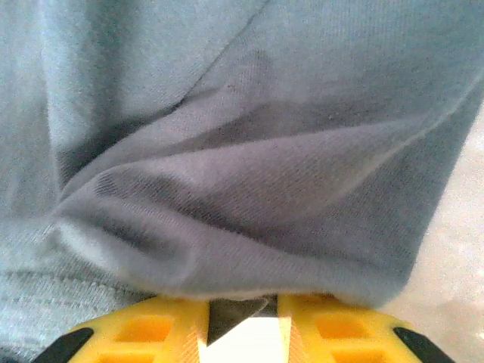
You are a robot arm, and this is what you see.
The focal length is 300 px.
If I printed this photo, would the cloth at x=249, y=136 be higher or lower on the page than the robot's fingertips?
higher

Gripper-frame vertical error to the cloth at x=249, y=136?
up by 2 inches

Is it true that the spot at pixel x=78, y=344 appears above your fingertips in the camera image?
no

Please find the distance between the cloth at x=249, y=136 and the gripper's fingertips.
approx 2 inches

